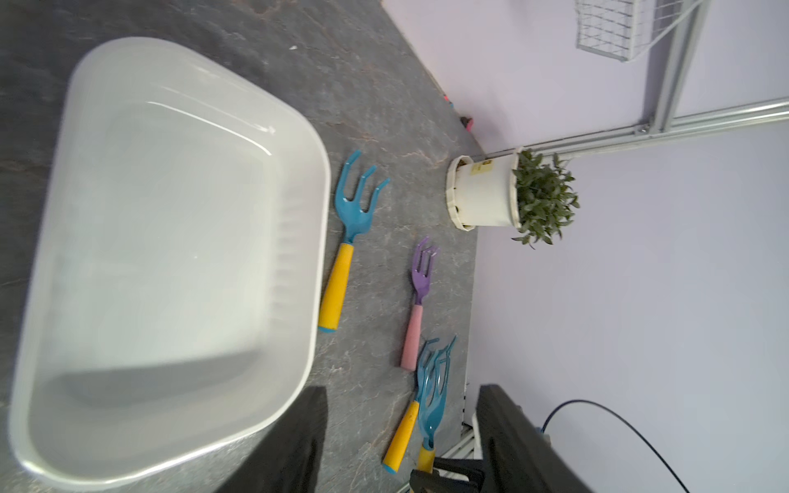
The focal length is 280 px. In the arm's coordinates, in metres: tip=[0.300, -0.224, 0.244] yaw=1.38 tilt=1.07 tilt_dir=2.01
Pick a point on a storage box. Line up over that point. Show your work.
Storage box: at (315, 214)
Spot straight below the gripper: (167, 325)
Error right in the image ≈ 0.088 m
Error up in the image ≈ 0.088 m
Image right, in the arm's axes = (cos(yaw), sin(yaw)) = (cos(1.38), sin(1.38)) = (0.190, 0.982)
Image up, in the arm's axes = (-sin(yaw), cos(yaw)) = (-0.982, 0.190)
Move = error right × image right + error up × image up = 0.088 × (0.190, 0.982) + 0.088 × (-0.982, 0.190) = (-0.070, 0.103) m
Goal = tip + move = (0.300, -0.224) + (-0.070, 0.103) = (0.230, -0.121) m
Length of the move = √((-0.070)² + 0.103²) = 0.125 m
Lined up to begin with (within 0.02 m)? 0.125 ≥ 0.02, so no
